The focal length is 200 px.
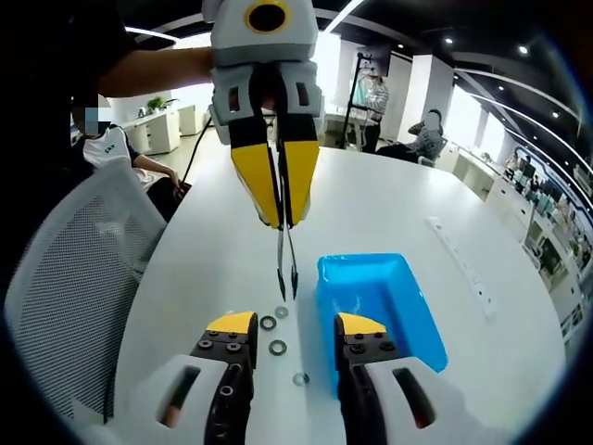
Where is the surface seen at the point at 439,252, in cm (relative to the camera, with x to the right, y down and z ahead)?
(29.2, 5.5, 32.7)

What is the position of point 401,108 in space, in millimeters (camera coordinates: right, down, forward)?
(2277, -2612, 3311)

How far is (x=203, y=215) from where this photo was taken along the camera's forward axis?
34.2 centimetres

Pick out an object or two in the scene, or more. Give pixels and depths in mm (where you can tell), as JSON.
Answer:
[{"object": "blue container", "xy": [371, 283], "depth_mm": 256}, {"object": "tweezers", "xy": [280, 248]}]

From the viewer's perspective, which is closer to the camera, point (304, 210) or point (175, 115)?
point (304, 210)

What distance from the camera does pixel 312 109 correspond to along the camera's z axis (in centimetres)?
11.0

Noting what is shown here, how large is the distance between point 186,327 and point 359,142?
2450 mm

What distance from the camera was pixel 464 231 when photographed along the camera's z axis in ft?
1.31

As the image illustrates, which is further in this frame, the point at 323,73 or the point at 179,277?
the point at 323,73

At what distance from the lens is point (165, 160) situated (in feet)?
7.62

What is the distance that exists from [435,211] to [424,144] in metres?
1.87

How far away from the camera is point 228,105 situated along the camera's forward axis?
0.10m

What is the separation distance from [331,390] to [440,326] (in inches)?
7.28

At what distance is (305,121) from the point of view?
0.353 ft

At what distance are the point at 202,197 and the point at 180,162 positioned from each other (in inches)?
97.82

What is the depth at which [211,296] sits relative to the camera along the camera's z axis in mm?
221

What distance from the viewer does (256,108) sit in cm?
10.6

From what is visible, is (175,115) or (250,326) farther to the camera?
(175,115)
